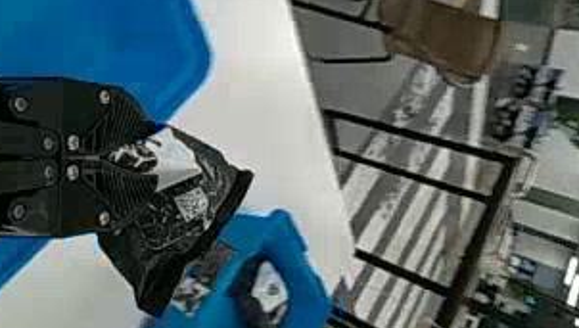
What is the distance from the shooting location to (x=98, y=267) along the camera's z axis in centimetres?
38.8

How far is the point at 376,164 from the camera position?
7.673 ft

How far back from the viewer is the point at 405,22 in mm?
1765

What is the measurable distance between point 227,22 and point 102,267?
27.5cm

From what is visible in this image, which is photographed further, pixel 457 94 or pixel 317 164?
pixel 457 94

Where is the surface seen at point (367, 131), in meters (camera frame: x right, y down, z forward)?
(0.522, -0.221, 2.809)

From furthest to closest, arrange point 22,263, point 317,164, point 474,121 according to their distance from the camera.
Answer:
point 474,121
point 317,164
point 22,263

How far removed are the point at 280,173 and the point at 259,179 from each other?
49 millimetres

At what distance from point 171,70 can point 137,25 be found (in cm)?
4.3

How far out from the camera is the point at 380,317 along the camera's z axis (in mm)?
4551

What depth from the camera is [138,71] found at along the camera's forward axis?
323 millimetres

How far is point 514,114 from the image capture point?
25.753 ft

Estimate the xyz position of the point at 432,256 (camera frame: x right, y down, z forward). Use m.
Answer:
(2.079, 1.344, 6.080)

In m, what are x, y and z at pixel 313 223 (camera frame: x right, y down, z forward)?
(0.042, 0.106, 0.744)

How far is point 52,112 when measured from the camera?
0.475 feet

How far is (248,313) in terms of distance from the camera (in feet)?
1.929

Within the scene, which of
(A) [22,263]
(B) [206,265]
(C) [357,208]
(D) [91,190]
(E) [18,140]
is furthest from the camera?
(C) [357,208]

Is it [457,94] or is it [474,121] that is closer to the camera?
[457,94]

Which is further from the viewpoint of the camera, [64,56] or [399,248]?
[399,248]

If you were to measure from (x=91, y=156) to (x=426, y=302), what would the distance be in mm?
6733

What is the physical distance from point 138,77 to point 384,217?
351.2 centimetres

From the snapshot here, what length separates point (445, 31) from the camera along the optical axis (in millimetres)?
1771

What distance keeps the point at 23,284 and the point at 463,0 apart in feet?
13.837
